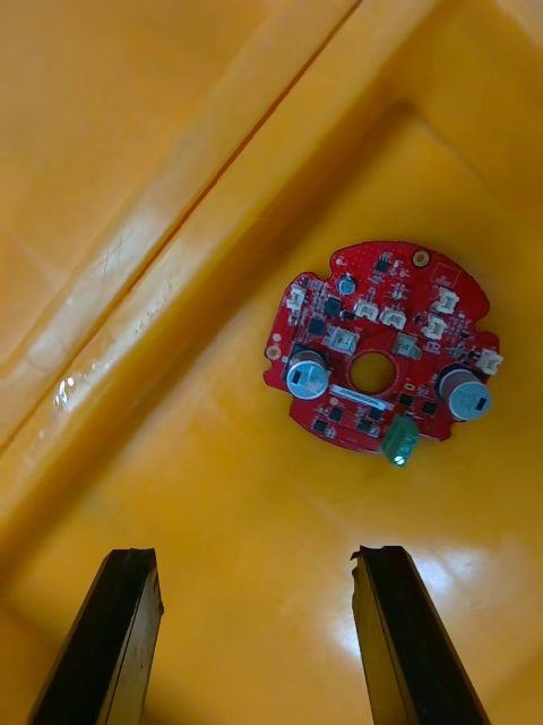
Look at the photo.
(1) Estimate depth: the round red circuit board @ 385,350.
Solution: Estimated at 182 mm.
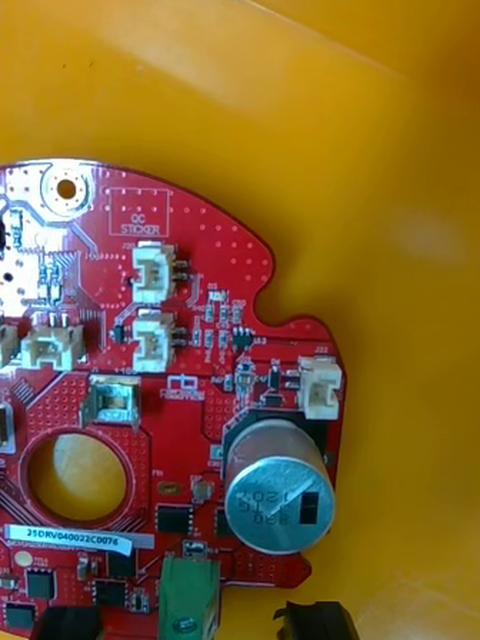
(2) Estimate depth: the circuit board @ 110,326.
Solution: Estimated at 91 mm.
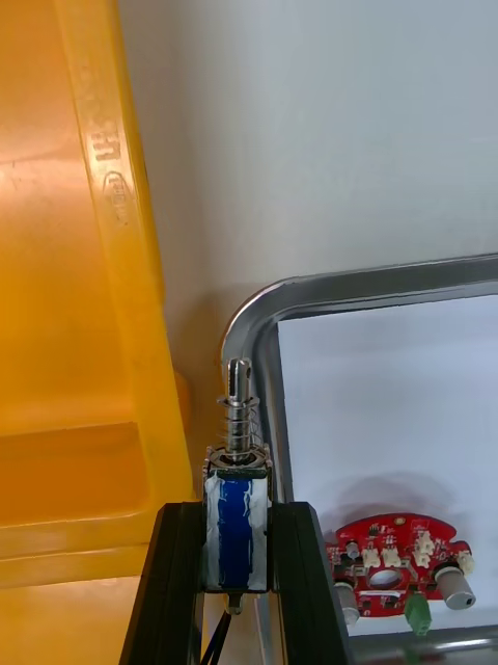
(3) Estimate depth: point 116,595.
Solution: Estimated at 244 mm.
